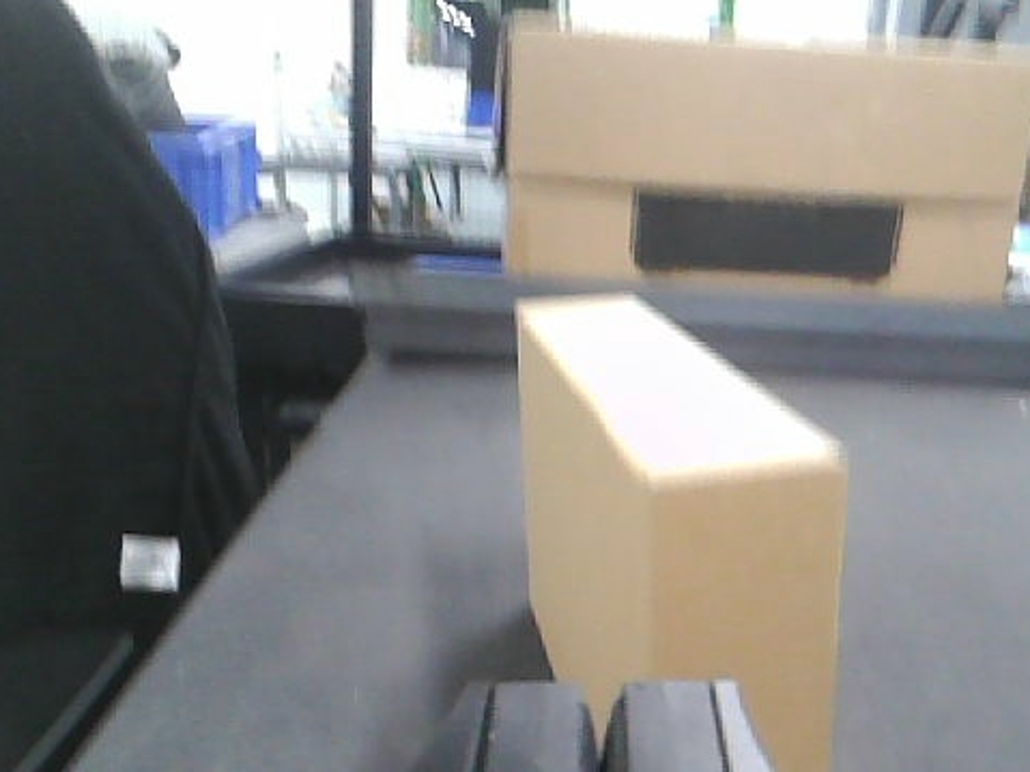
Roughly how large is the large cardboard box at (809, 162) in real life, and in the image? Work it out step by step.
True size ≈ 46.2 cm
Edges: (505, 145), (1027, 175)
Size in the image = sqrt((1027 - 505)^2 + (175 - 145)^2) = 523 px
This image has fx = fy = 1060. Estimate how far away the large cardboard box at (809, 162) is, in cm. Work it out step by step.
Depth = focal length * true size / size in the image = 1060 * 46.2 / 523 = 93.6 cm
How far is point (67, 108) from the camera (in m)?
0.721
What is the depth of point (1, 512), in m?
0.732
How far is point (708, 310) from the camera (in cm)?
93.4
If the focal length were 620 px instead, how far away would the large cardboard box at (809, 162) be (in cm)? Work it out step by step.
Depth = focal length * true size / size in the image = 620 * 46.2 / 523 = 54.8 cm
